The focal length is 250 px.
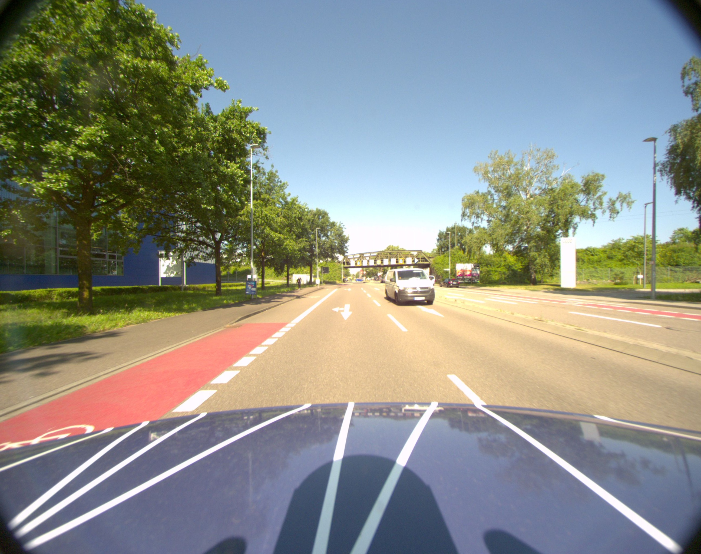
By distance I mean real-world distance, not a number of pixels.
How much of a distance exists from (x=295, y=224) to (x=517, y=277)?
129ft

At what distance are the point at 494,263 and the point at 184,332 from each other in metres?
53.1

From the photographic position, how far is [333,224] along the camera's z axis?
4925 cm

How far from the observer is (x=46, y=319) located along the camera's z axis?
976cm

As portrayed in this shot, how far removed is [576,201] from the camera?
27496 millimetres

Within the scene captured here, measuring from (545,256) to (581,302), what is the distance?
17784 millimetres

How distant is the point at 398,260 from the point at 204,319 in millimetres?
60185

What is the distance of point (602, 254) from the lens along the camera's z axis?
133 ft

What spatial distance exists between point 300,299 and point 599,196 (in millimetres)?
33107

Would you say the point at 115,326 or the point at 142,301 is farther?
the point at 142,301

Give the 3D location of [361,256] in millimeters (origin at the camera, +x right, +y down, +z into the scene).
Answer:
(2805, -6793, 72266)

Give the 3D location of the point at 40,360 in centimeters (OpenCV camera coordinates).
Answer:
(-615, 161, 487)

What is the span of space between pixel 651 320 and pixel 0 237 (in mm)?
27376

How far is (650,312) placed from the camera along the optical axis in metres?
11.1

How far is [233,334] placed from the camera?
754 cm

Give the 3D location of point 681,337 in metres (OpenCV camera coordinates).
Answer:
(8.30, 1.46, 6.20)

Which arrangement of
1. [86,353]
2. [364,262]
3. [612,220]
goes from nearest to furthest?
1. [86,353]
2. [612,220]
3. [364,262]

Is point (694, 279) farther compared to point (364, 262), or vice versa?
point (364, 262)

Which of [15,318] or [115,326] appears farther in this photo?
[15,318]

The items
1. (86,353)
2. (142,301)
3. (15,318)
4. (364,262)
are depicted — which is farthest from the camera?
(364,262)

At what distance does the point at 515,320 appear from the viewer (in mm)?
7568

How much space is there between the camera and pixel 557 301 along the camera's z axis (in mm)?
16039

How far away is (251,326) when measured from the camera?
8.72m
